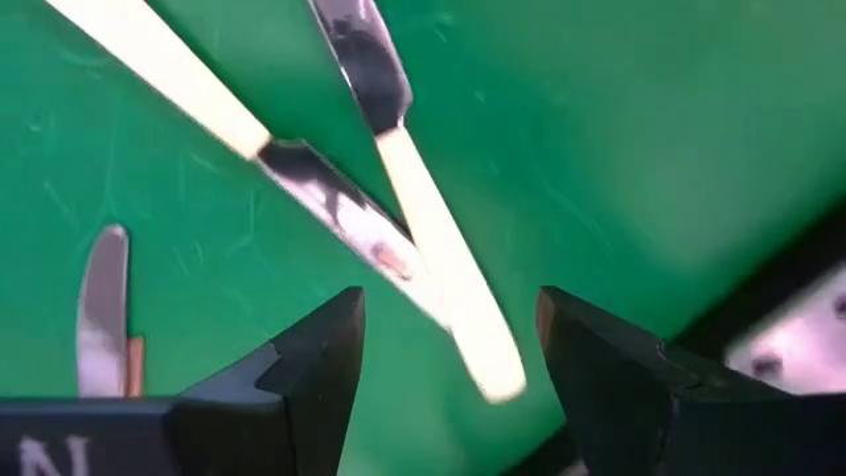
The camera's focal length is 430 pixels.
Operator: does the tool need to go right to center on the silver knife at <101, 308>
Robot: Nope
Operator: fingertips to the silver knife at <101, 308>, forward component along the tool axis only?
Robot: 0.050 meters
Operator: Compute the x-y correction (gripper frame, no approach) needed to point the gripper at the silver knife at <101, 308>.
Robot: Left: 0.135 meters, down: 0.028 meters
